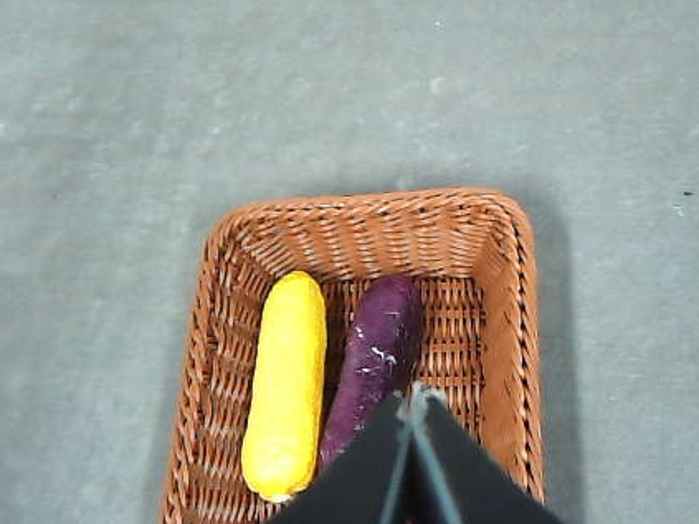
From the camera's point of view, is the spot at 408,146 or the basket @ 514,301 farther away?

the spot at 408,146

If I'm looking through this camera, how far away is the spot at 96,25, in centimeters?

around 62.7 cm

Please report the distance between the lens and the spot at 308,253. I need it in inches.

around 18.2 in

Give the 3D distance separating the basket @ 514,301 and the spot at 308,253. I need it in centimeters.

around 13.5 cm

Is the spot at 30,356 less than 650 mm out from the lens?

yep

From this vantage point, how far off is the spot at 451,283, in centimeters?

around 46.3 cm

